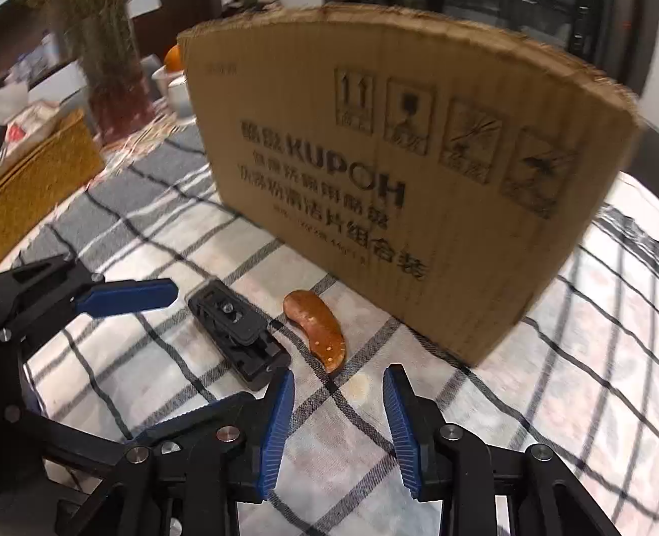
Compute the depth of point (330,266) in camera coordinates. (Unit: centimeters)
roughly 19.0 cm

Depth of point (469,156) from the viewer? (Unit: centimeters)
roughly 8.2 cm

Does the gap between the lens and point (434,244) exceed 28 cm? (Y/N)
N

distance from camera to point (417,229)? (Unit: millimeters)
roughly 117 mm

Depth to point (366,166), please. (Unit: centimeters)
roughly 11.5 cm

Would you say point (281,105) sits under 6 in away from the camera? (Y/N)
Y

